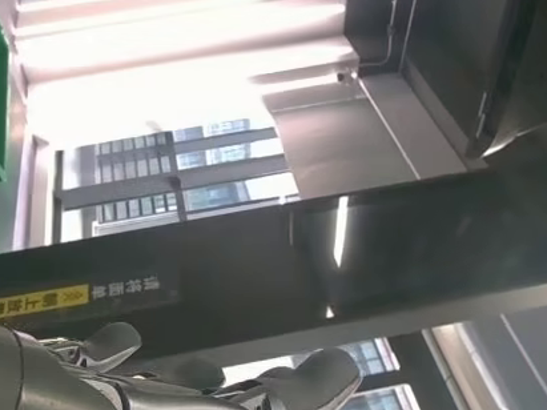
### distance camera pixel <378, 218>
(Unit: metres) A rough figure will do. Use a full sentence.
Seen from the camera, pixel <378, 218> lies at a depth of 0.57 metres.

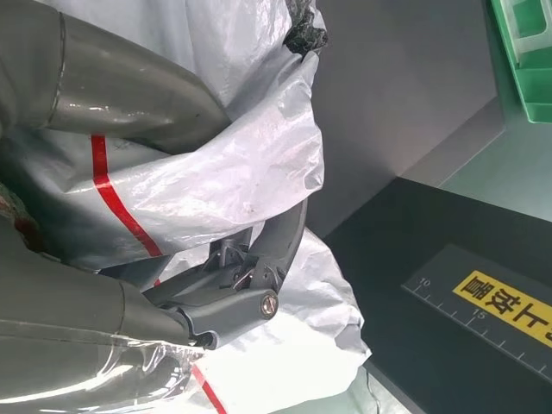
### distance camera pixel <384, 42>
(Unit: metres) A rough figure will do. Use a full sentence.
Seen from the camera, pixel <384, 42> lies at a depth of 0.35 metres.

